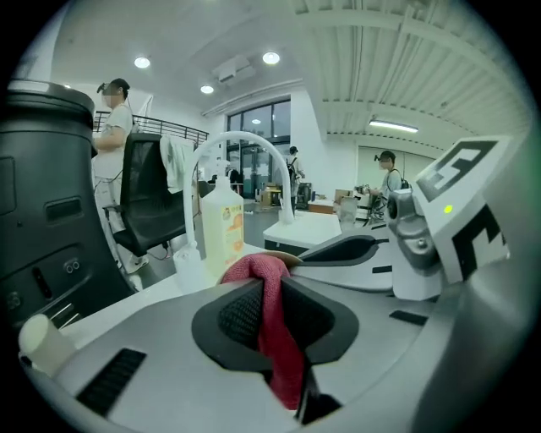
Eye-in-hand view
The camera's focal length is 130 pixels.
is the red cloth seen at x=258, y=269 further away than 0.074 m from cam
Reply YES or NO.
YES
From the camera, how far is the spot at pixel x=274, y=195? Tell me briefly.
4.01 m.
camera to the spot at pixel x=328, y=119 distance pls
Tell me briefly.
2.78 m.
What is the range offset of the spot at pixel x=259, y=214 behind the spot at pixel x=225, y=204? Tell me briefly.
3.14 m behind.
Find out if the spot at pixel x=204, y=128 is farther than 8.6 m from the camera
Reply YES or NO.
NO
